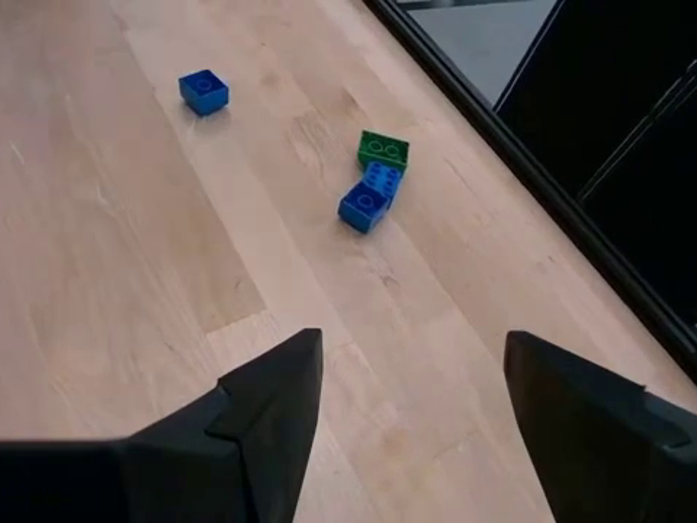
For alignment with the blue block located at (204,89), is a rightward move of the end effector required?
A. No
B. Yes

A

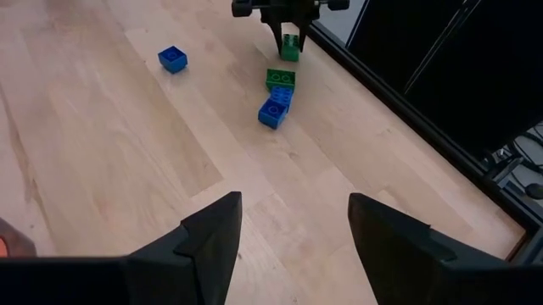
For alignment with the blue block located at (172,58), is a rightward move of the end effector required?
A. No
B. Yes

A

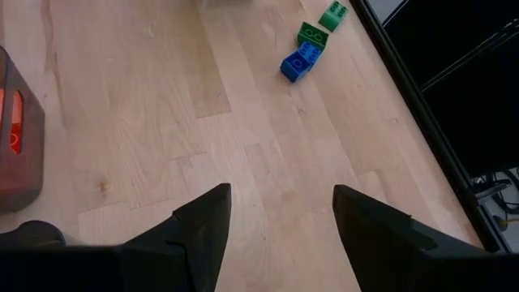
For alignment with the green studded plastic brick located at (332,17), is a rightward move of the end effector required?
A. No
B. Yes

B

